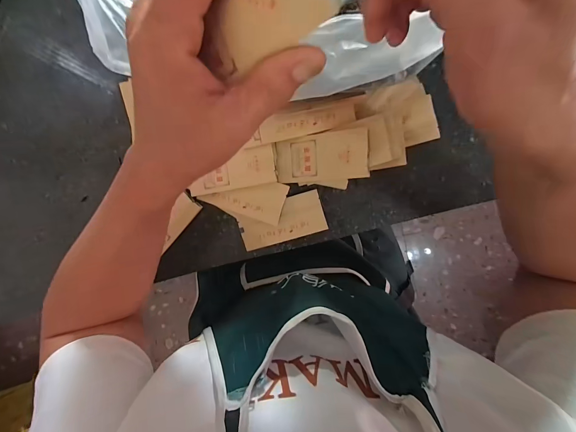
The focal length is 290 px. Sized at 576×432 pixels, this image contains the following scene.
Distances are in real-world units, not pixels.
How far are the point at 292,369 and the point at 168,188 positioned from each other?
0.579ft

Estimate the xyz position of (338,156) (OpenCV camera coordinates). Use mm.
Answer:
(55, -66, 326)

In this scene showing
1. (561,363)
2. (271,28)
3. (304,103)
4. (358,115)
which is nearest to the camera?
(271,28)

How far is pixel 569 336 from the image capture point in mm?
222

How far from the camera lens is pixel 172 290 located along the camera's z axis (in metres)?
1.237

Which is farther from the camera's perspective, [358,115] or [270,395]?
[358,115]

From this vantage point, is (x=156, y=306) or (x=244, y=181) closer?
(x=244, y=181)

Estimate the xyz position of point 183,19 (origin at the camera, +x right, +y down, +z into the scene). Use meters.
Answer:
(-0.044, -0.083, 0.125)

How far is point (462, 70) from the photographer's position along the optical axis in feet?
0.418

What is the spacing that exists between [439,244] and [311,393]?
107.5 centimetres

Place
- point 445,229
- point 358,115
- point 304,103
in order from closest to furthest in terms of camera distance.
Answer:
point 304,103 → point 358,115 → point 445,229

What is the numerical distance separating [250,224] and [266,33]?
267mm

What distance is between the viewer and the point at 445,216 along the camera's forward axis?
3.646ft

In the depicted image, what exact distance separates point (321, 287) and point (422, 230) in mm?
933

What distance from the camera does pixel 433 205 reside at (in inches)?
14.86

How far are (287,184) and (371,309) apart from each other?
173 mm

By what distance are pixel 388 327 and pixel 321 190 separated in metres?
0.175

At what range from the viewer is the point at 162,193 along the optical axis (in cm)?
18.8

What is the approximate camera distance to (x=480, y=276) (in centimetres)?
112.0

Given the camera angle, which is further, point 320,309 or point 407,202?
point 407,202

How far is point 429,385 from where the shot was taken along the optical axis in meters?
0.224

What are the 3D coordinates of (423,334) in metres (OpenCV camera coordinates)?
(0.128, 0.112, 0.278)

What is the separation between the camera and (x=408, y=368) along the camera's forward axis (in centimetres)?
23.5
